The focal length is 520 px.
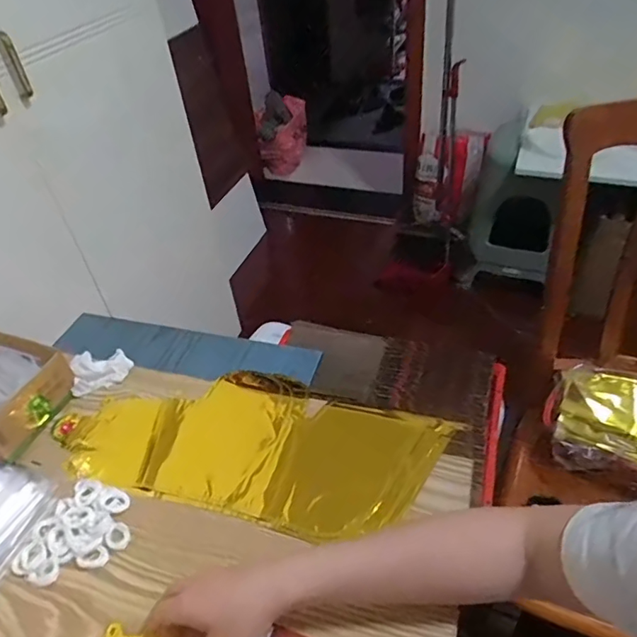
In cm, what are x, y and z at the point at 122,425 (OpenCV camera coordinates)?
(-24.1, 13.1, 63.8)

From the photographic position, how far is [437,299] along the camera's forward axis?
5.621 feet

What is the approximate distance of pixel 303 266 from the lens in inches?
69.25

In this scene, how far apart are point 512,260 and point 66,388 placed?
6.135 feet

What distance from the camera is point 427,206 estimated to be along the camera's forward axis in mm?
2134

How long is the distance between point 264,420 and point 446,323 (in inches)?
50.85

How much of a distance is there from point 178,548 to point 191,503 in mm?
47

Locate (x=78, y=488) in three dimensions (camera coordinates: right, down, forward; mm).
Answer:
(-259, 183, 558)

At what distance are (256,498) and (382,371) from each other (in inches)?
18.52

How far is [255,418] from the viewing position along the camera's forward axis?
618mm

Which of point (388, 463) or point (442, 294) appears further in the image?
point (442, 294)

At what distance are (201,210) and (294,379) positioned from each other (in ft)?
3.45

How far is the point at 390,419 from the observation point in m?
0.61

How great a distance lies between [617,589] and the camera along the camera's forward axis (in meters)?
0.33

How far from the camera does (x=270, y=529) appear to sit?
20.32 inches

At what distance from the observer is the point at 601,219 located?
5.581ft

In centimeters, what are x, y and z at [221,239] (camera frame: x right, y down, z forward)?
(-32.1, -26.2, 171.9)

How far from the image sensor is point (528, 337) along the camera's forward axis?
1.52 metres

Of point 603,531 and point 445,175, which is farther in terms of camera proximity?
point 445,175

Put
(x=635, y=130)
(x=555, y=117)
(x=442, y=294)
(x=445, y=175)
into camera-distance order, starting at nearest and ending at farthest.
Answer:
(x=635, y=130) < (x=442, y=294) < (x=445, y=175) < (x=555, y=117)

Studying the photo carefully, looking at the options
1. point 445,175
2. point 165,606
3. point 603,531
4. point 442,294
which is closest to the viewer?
point 603,531

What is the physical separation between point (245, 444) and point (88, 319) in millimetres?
345

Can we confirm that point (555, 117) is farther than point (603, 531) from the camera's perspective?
Yes
